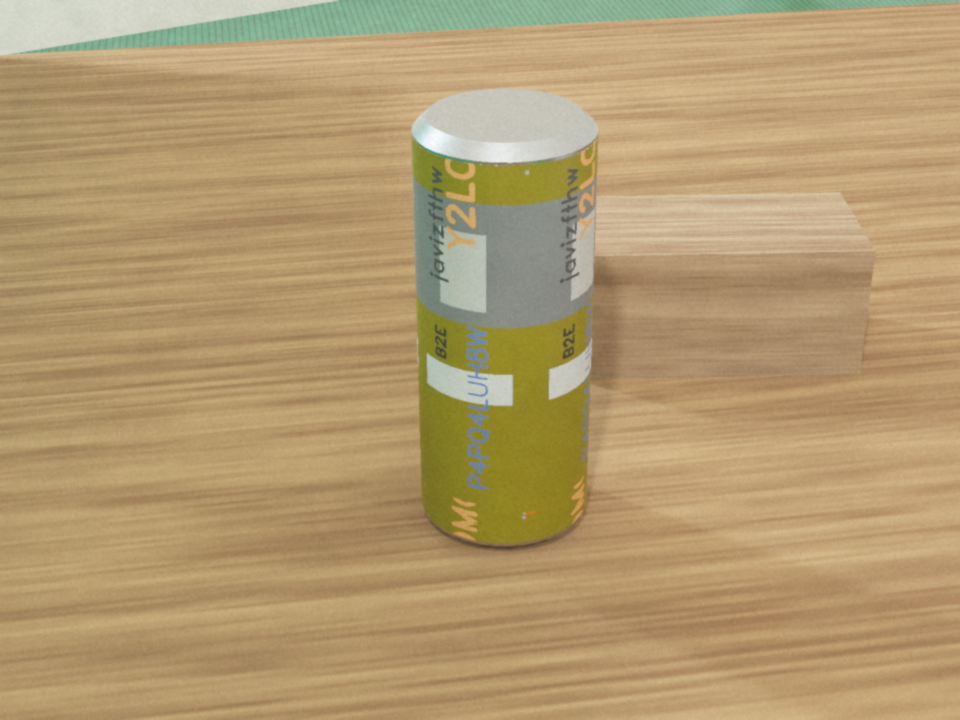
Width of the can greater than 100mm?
no
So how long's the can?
139mm
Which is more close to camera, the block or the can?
the can
